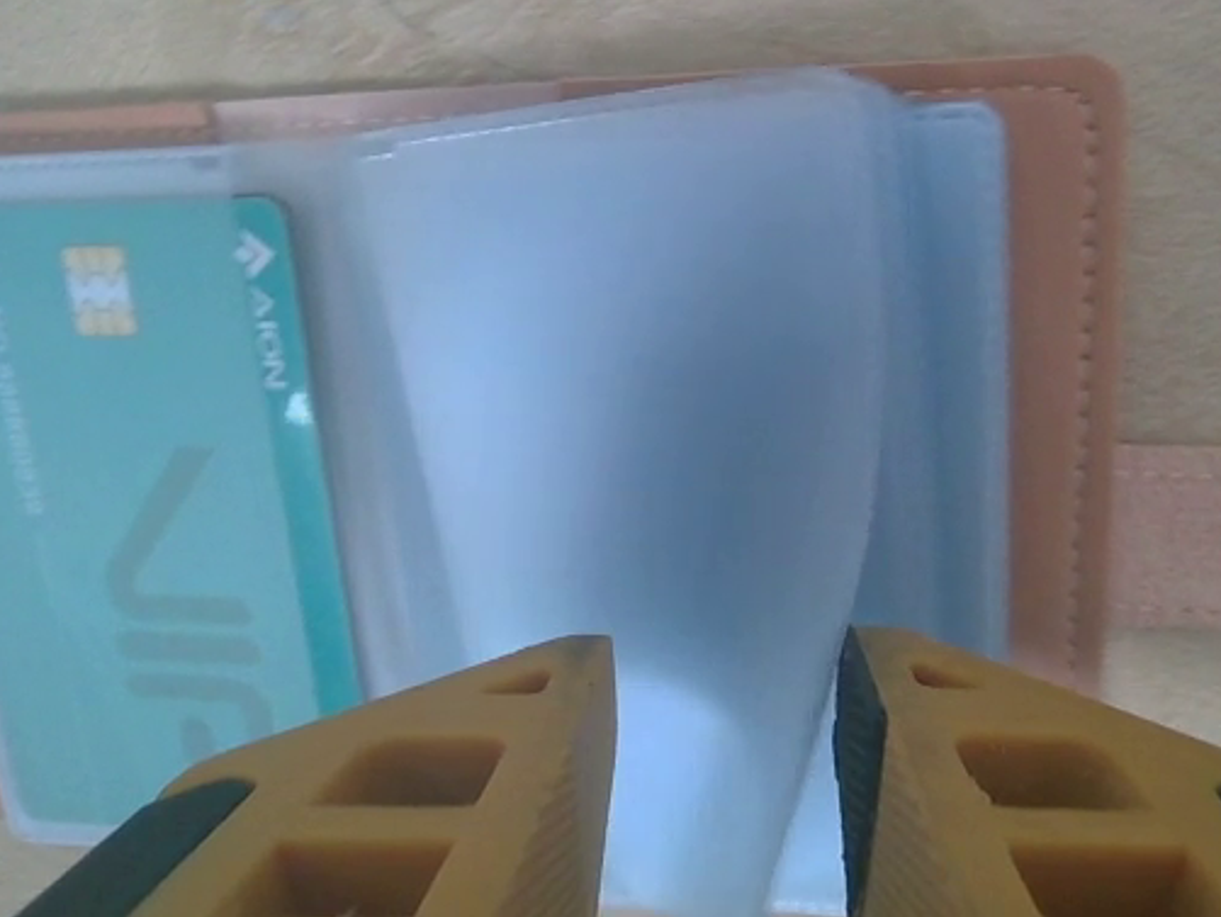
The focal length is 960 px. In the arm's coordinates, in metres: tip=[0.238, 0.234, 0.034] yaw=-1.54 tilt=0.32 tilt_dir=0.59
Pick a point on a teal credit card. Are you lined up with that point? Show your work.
Teal credit card: pixel (152, 602)
Spot straight below the gripper: (759, 596)
Error right in the picture ≈ -0.081 m
Error up in the picture ≈ -0.008 m
Picture right, in the arm's axes = (cos(yaw), sin(yaw)) = (cos(-1.54), sin(-1.54)) = (0.031, -1.000)
Picture up, in the arm's axes = (-sin(yaw), cos(yaw)) = (1.000, 0.031)
Move = error right × picture right + error up × picture up = -0.081 × (0.031, -1.000) + (-0.008) × (1.000, 0.031) = (-0.011, 0.081) m
Target = tip + move = (0.238, 0.234) + (-0.011, 0.081) = (0.227, 0.315) m
Length of the move = √((-0.011)² + 0.081²) = 0.082 m
Lined up (within 0.02 m)? 0.082 ≥ 0.02, so no
